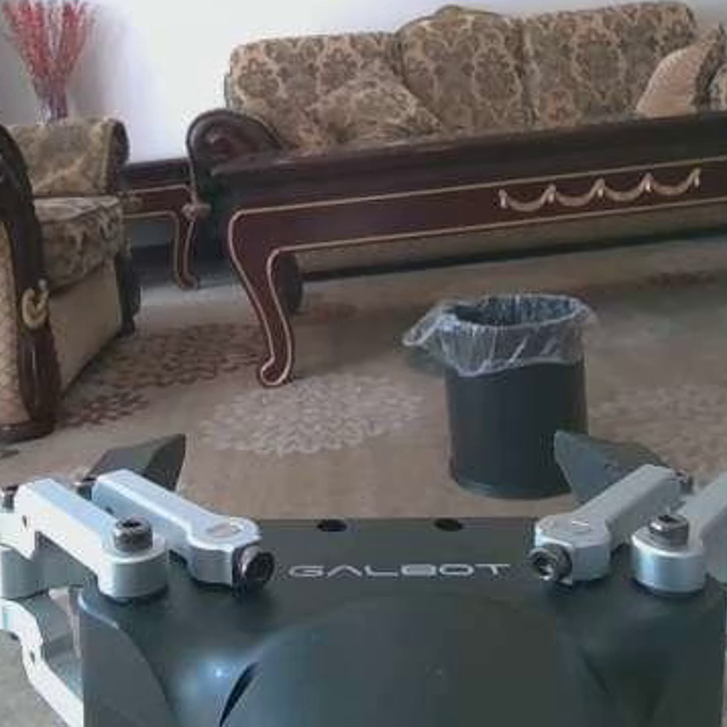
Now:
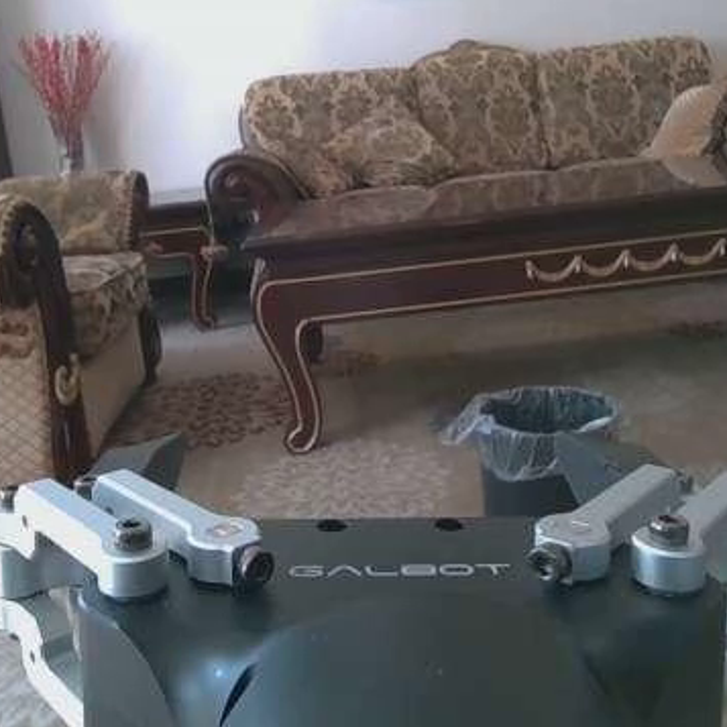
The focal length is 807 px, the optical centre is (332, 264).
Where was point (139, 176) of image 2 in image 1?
[117, 124]
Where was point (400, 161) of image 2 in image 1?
[383, 122]
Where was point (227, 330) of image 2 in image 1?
[208, 290]
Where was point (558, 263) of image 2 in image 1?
[532, 193]
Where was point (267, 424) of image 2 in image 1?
[242, 363]
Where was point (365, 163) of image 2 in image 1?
[348, 125]
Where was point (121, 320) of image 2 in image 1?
[93, 256]
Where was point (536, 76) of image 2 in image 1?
[521, 40]
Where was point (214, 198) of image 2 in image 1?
[196, 155]
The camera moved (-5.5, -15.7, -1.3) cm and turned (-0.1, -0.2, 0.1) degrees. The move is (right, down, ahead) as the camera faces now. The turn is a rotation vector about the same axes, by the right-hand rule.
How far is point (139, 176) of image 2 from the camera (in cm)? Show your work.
Match in image 1: (117, 124)
Lens distortion: small
Corrected for the turn = (117, 124) rotated by (0.1, 0.2, -0.1) degrees = (120, 123)
Disparity in y = 123 − 176 = -53 px
Pixels from centre = 123 − 264 = -141 px
Depth = (focal length × move down − pixels from centre × move ahead) ÷ disparity = (807 × (-15.7) − (-141) × (-1.3)) ÷ (-53) = (-12669.9 − 183.3) ÷ (-53) = -12853.2 ÷ (-53) = 242.5 cm
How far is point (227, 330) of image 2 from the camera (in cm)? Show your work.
Match in image 1: (208, 290)
Lens distortion: small
Corrected for the turn = (208, 290) rotated by (0.1, 0.2, -0.1) degrees = (211, 289)
Disparity in y = 289 − 330 = -41 px
Pixels from centre = 289 − 264 = 25 px
Depth = (focal length × move down − pixels from centre × move ahead) ÷ disparity = (807 × (-15.7) − 25 × (-1.3)) ÷ (-41) = (-12669.9 − (-32.5)) ÷ (-41) = -12637.4 ÷ (-41) = 308.2 cm
